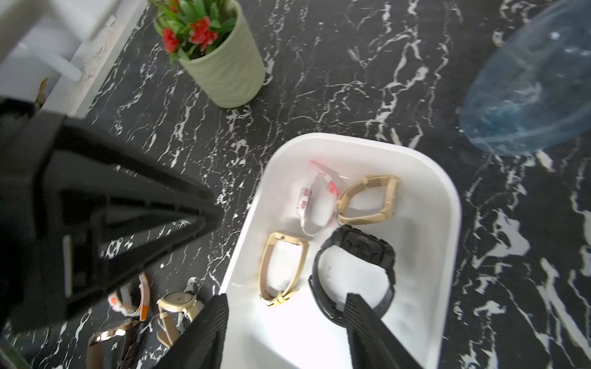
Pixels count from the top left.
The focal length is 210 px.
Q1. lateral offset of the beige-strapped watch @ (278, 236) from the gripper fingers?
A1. left 1.6 cm

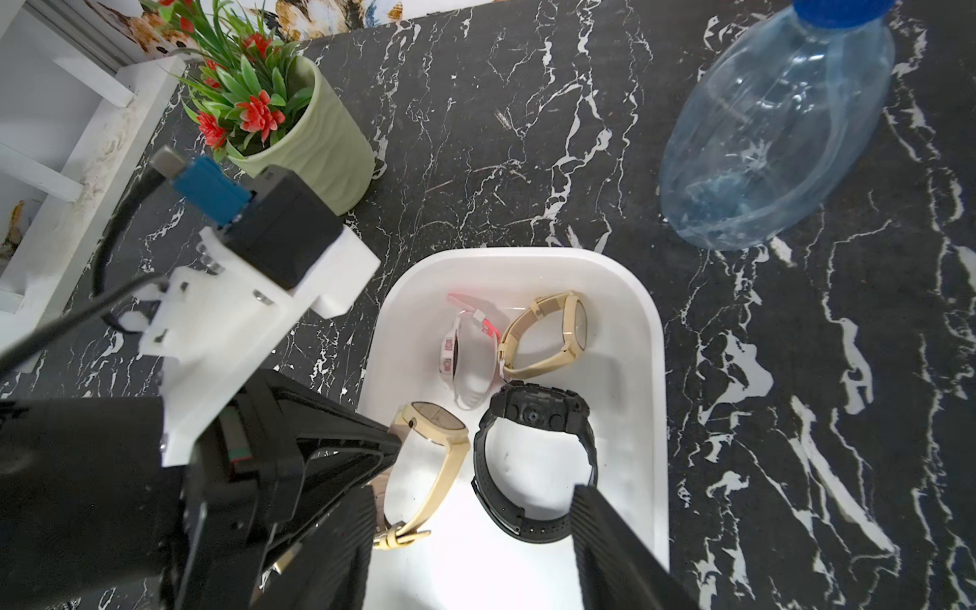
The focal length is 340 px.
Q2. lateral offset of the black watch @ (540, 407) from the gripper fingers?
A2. right 3.2 cm

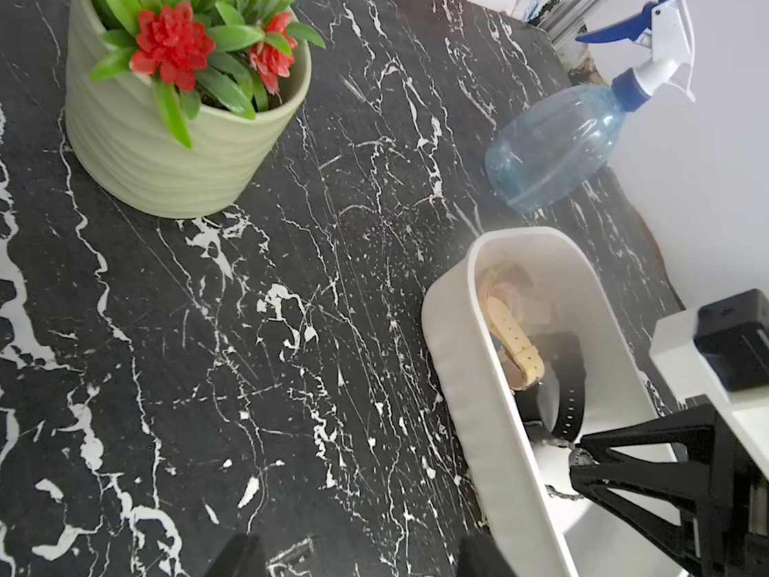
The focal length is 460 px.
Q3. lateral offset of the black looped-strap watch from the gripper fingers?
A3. right 15.9 cm

